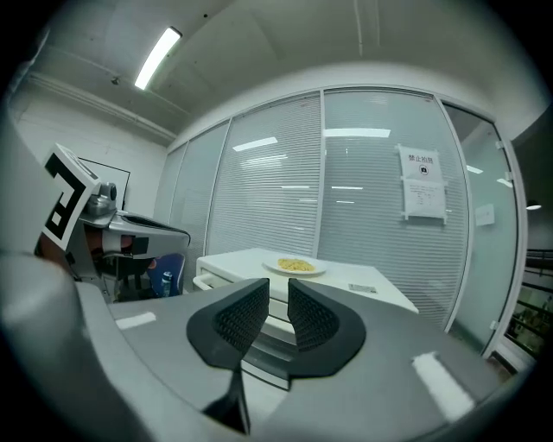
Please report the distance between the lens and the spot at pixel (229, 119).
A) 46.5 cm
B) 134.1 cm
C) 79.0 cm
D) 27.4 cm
B
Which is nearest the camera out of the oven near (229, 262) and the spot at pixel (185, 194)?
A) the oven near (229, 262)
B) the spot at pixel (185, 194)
A
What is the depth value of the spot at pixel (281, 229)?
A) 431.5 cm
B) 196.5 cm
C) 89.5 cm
C
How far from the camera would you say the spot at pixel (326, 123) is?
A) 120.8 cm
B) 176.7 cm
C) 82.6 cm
C
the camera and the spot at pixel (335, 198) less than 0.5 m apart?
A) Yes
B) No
B
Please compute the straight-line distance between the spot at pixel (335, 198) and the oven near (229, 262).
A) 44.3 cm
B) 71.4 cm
B
